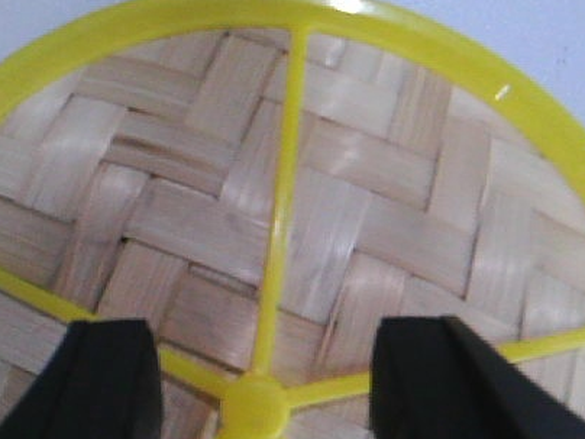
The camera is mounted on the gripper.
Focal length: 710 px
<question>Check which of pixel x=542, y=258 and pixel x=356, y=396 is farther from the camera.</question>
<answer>Comparing pixel x=542, y=258 with pixel x=356, y=396, the object at greater depth is pixel x=542, y=258.</answer>
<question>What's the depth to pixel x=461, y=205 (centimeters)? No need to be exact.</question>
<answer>From the viewpoint of this photo, pixel x=461, y=205 is 18 centimetres away.</answer>
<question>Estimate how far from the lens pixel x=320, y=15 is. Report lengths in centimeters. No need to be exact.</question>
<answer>From where the picture was taken, pixel x=320, y=15 is about 19 centimetres away.</answer>
